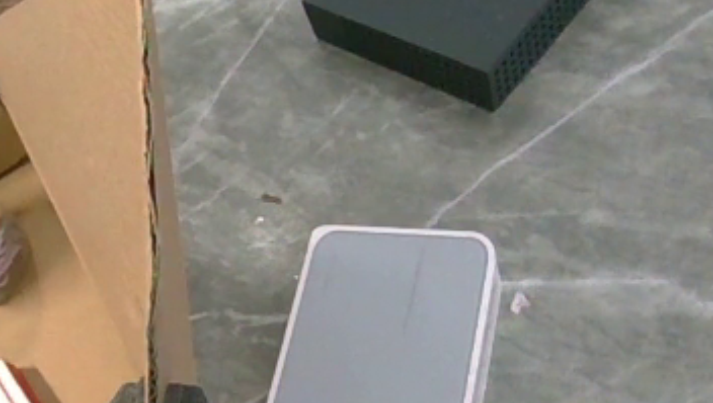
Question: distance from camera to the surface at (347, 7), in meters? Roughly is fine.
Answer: 0.40 meters

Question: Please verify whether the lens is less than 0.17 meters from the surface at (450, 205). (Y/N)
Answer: N

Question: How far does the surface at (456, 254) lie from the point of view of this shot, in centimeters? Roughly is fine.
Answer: 32 centimeters

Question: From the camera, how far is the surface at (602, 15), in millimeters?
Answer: 393 millimeters

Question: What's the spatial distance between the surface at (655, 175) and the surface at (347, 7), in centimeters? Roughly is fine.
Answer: 14 centimeters

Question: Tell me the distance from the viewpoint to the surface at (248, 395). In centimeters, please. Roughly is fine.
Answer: 33 centimeters

